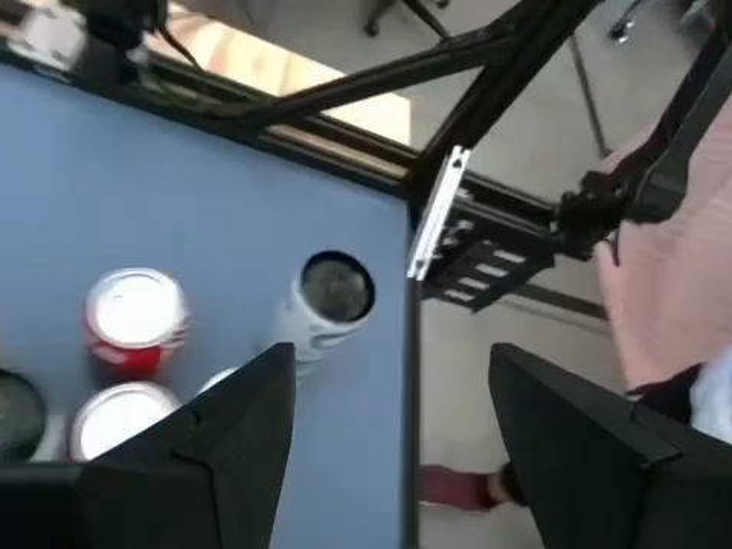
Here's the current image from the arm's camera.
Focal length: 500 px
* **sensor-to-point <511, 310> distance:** 1822 mm.
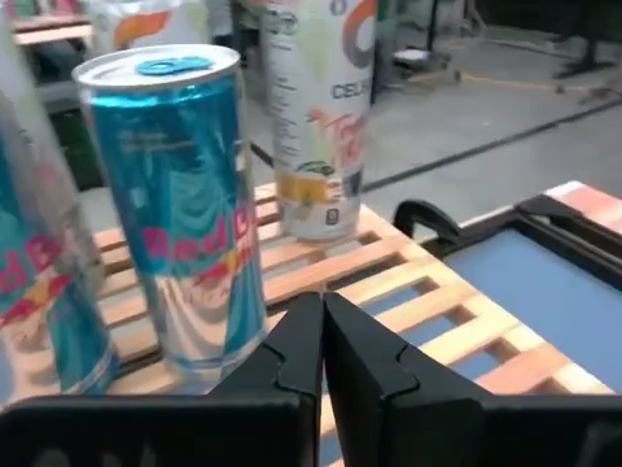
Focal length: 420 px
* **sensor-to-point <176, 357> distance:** 174 mm.
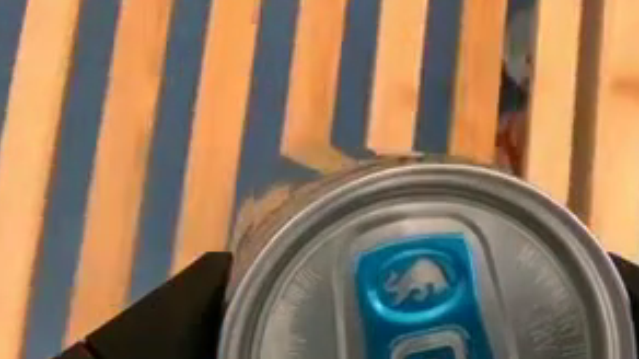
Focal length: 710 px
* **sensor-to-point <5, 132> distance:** 213 mm.
